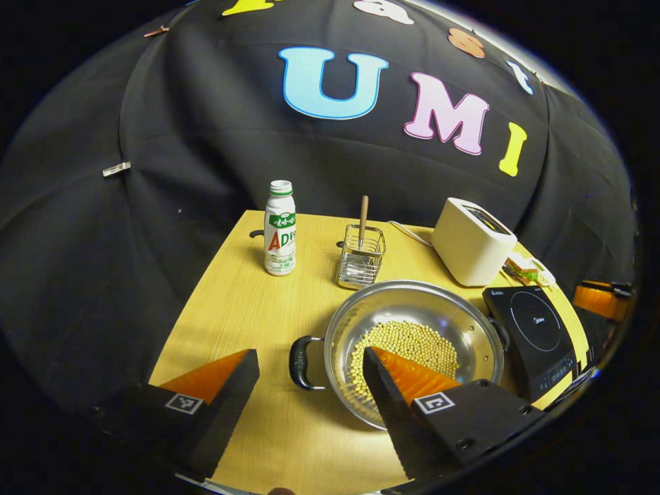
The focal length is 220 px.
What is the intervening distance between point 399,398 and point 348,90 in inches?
29.27

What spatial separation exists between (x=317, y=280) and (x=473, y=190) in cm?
74.2

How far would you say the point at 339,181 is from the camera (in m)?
0.690

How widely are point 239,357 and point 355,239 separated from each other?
1.245 feet

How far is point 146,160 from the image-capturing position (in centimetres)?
45.8

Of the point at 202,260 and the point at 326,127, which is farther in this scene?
the point at 202,260

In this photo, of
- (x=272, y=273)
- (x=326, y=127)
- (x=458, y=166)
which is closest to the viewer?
(x=272, y=273)

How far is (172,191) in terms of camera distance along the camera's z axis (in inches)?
22.32

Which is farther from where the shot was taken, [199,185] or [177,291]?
[177,291]

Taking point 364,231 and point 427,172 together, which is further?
point 427,172

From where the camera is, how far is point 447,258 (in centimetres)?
52.7

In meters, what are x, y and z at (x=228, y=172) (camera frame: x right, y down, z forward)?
(-0.313, -0.270, 0.602)

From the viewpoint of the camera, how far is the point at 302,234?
598 millimetres

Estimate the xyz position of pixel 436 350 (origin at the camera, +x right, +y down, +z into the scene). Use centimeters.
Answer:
(18.9, 19.7, 30.9)

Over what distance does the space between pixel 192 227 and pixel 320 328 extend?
2.074ft

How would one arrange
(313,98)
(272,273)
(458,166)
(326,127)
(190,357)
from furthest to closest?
(458,166) → (326,127) → (313,98) → (272,273) → (190,357)

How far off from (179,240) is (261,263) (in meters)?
0.457

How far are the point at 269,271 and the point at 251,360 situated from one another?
31.4 centimetres

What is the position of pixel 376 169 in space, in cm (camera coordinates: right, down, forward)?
(15.7, -29.0, 67.4)

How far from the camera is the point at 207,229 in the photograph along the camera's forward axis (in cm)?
70.1

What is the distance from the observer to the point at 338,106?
0.528m

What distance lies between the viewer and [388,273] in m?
0.485

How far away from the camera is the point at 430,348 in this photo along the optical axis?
1.025ft
